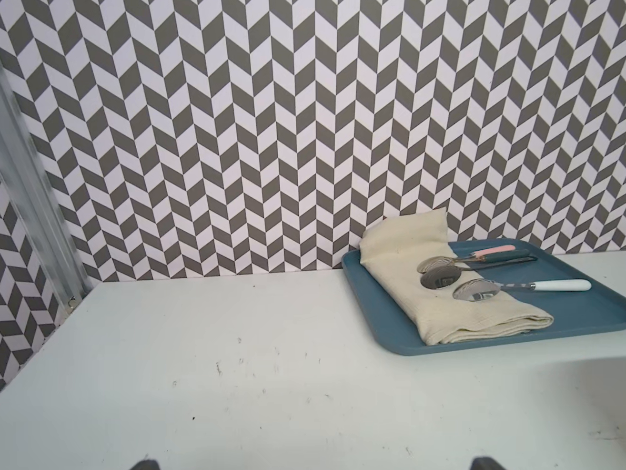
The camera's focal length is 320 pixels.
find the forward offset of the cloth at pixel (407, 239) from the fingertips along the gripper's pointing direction 38.1cm
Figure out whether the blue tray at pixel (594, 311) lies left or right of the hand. right
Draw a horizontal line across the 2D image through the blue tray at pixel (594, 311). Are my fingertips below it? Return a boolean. true
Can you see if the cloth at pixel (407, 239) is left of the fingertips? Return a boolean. false
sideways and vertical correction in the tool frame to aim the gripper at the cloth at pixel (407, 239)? right 17.8cm; down 8.3cm
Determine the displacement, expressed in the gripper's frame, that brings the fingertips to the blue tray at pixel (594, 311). right 34.0cm; down 10.5cm; forward 23.6cm
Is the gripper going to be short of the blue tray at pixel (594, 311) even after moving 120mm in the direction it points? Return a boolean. true
